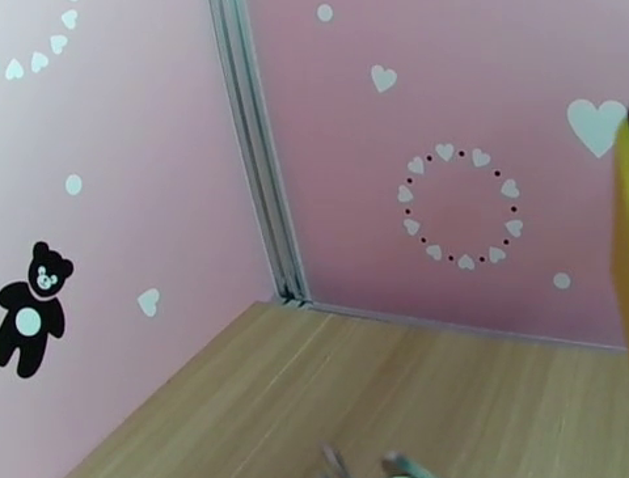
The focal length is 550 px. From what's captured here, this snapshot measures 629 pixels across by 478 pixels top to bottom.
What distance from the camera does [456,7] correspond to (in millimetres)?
575

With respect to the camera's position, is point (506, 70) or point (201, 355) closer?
point (506, 70)

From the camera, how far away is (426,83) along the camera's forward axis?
640 millimetres

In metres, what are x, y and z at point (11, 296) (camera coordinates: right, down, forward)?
(-0.335, 0.057, 0.526)

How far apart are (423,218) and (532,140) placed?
0.188 meters

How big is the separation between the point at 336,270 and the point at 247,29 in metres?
0.388

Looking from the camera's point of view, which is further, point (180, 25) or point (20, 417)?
point (180, 25)

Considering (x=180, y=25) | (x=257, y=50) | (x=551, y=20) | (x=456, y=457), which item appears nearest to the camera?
(x=456, y=457)

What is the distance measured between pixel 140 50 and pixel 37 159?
0.199 meters

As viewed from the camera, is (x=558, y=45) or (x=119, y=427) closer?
(x=558, y=45)

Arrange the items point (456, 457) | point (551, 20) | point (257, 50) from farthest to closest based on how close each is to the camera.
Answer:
point (257, 50) → point (551, 20) → point (456, 457)

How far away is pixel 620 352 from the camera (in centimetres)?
54.1

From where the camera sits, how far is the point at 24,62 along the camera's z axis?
51.8cm

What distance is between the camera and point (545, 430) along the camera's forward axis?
0.475m

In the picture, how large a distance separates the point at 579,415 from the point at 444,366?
0.173 metres

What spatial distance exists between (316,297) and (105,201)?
40.3cm

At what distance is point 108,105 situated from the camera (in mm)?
620

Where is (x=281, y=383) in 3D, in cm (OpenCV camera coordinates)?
(-4.2, 17.2, 64.8)

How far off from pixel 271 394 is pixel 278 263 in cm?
28.8

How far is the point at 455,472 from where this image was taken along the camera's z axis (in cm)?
46.1

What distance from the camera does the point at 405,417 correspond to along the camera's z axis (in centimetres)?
54.6

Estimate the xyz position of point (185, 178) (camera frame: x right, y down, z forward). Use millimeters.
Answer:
(-177, -82, 733)

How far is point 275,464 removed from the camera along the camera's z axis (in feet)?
1.721
